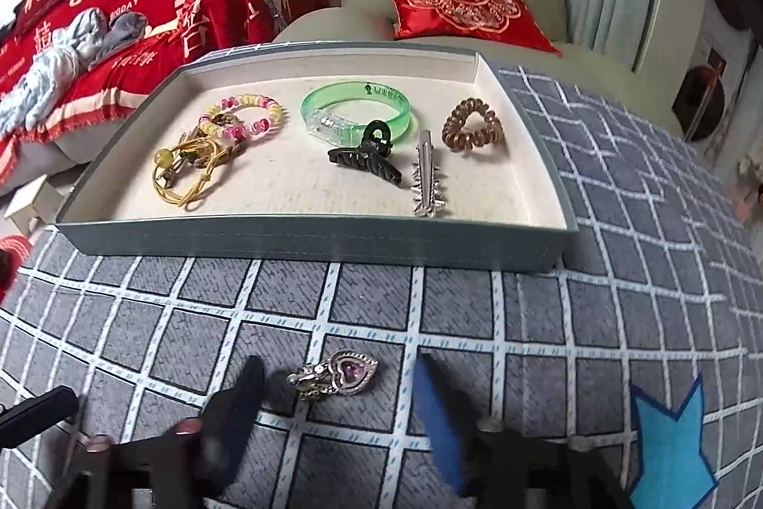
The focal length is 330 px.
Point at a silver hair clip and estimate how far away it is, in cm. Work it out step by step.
Pixel: (347, 372)
Edges: (297, 392), (376, 360)
Span in the image = √((376 − 297)² + (392 − 360)²) = 85 px
Actual span ≈ 3.4 cm
Distance from the camera = focal length × actual span / span in the image = 330 × 3.4 / 85 = 13.2 cm
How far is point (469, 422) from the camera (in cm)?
7.6
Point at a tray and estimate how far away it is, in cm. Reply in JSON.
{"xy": [280, 203], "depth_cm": 17.2}
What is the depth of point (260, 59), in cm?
24.1
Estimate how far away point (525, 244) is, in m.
0.122
